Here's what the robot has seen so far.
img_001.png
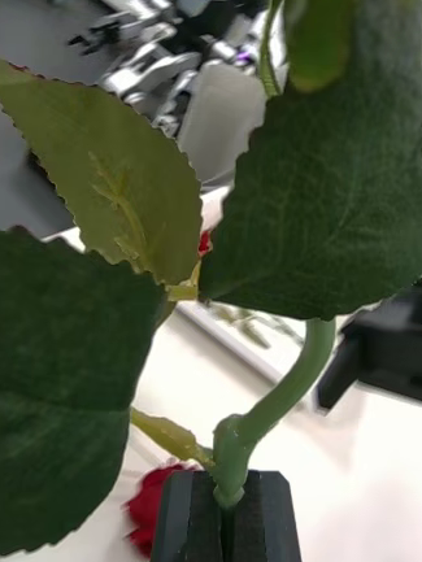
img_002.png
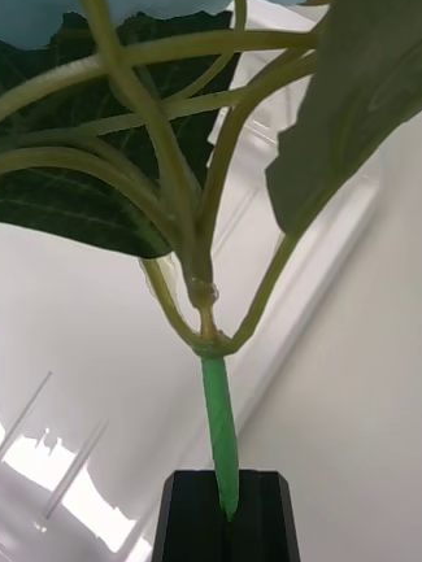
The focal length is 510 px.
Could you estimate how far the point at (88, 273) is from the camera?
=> 35.2 cm.
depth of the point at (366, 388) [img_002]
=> Somewhere near 32.5 cm.
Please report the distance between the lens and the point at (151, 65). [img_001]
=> Depth: 212.0 cm.
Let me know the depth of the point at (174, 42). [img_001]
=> I'd say 218.7 cm.
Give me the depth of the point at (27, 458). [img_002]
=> I'd estimate 34.4 cm.
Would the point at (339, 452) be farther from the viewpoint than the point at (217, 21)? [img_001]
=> no
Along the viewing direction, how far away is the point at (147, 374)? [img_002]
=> Looks like 33.9 cm.
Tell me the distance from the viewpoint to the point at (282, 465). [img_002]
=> Maybe 32.9 cm.
